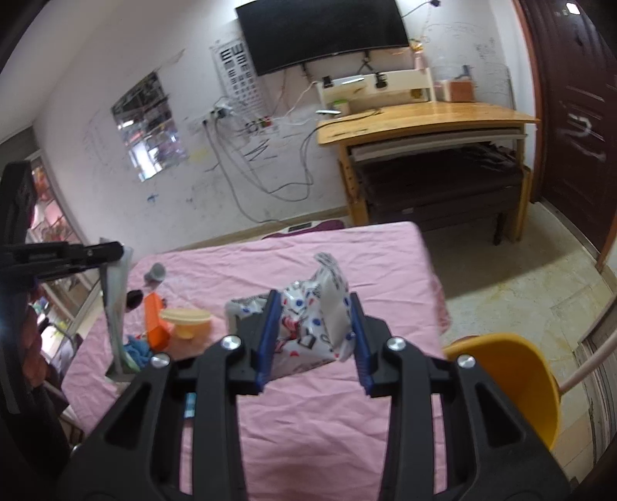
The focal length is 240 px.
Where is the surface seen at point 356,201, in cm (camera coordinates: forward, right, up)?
(99.4, 19.1, 17.6)

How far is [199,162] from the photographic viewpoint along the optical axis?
1.56 m

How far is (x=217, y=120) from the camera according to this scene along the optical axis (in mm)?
1367

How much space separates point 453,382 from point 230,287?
28.3cm

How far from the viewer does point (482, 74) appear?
40.42 inches

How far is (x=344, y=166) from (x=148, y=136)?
5.207ft

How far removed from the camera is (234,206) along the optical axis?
5.762ft

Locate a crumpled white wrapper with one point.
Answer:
[304, 328]

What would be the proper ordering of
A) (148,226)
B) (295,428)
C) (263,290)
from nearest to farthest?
(295,428)
(263,290)
(148,226)

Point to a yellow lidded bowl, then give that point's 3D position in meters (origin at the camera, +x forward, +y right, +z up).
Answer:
(187, 320), at (0.231, -0.140, -0.087)

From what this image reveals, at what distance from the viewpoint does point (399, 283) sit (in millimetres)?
226

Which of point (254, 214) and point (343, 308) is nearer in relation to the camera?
point (343, 308)

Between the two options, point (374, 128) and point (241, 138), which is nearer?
point (374, 128)

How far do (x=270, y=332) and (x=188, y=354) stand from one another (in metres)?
0.20

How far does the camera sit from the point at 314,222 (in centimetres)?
161.9

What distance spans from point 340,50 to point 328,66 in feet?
0.46

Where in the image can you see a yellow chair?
(513, 378)

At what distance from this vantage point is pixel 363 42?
3.298 ft

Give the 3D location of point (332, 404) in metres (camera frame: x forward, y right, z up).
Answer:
(0.150, 0.015, -0.123)

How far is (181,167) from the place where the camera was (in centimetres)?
157.5
